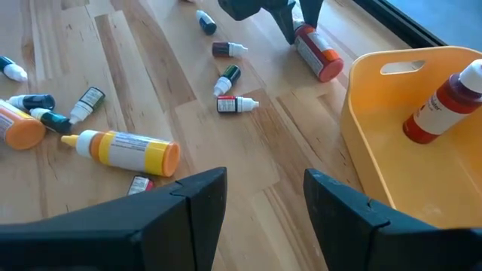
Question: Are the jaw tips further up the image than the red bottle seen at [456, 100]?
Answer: No.

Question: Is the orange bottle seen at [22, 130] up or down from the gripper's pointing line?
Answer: In the gripper frame, the vertical direction toward the orange bottle seen at [22, 130] is down.

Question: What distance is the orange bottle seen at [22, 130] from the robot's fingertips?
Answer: Looks like 27.5 cm.

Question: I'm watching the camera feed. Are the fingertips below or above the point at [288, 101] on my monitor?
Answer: The fingertips appear below the point at [288, 101] in the image.

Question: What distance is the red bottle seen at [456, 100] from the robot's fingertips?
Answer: Looks like 21.7 cm.

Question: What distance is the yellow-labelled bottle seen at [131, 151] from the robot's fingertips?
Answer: Looks like 16.8 cm.

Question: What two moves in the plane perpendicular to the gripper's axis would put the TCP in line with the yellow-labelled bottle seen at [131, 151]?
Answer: Go 11.8 cm to the left and 3.9 cm down.

